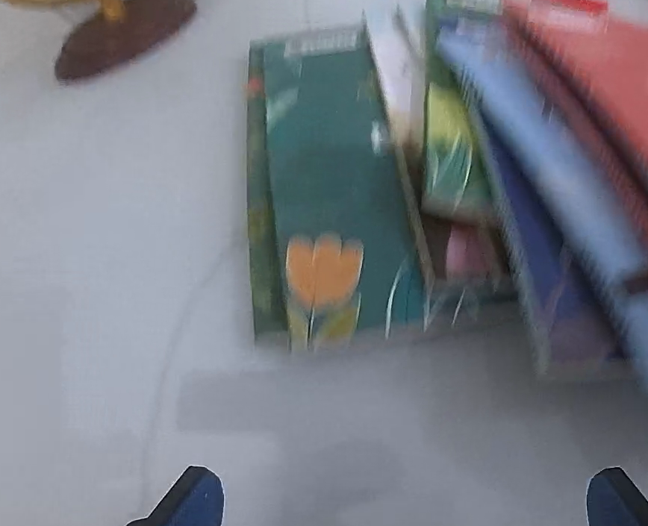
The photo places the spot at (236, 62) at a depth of 29.7 cm.
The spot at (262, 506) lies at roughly 14.5 cm from the camera.
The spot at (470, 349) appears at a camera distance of 16.8 cm.
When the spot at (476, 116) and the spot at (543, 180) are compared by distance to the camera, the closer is the spot at (543, 180).
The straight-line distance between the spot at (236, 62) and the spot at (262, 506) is 27.4 cm.
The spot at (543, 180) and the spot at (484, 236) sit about 3.3 cm from each other.
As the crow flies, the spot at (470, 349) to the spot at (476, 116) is 10.3 cm.
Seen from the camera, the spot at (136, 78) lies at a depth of 30.9 cm.
